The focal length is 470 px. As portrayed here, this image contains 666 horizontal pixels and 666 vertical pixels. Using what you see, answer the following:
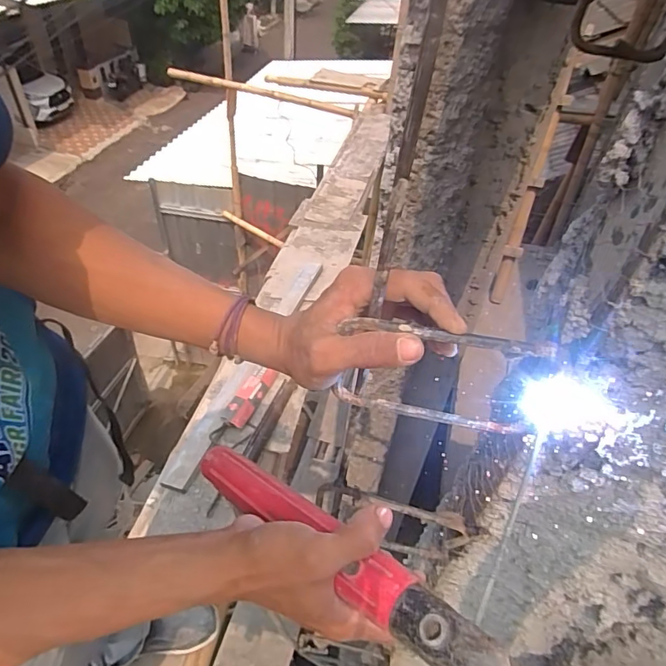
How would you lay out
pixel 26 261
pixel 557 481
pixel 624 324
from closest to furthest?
pixel 624 324
pixel 26 261
pixel 557 481

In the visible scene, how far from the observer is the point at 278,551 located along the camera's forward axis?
28.2cm

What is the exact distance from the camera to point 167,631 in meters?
1.024

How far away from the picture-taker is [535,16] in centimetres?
66.1

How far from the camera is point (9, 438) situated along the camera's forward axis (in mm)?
342

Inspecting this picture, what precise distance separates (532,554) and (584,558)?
4.7 centimetres

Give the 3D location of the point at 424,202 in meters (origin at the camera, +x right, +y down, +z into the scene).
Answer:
(0.115, -0.164, 0.594)

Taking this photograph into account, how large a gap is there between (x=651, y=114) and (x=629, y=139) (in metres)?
0.017

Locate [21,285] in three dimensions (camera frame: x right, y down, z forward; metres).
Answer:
(-0.217, -0.033, 0.330)

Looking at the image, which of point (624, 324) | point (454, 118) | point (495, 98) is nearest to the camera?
point (624, 324)

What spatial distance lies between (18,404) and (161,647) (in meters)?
0.917

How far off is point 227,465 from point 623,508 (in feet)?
0.984

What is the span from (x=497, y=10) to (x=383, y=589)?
1.748 feet

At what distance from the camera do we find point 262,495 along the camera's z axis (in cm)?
35.1

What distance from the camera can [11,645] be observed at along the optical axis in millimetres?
265

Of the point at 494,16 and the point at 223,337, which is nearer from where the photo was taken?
the point at 223,337

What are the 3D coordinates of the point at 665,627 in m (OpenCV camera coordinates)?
(0.279, 0.247, 0.398)

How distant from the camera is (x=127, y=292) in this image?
0.333m

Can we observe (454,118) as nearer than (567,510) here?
No

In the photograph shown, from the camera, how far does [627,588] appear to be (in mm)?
409

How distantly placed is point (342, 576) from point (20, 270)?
289 millimetres

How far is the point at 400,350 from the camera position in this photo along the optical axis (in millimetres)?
284

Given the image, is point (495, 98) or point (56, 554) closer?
point (56, 554)
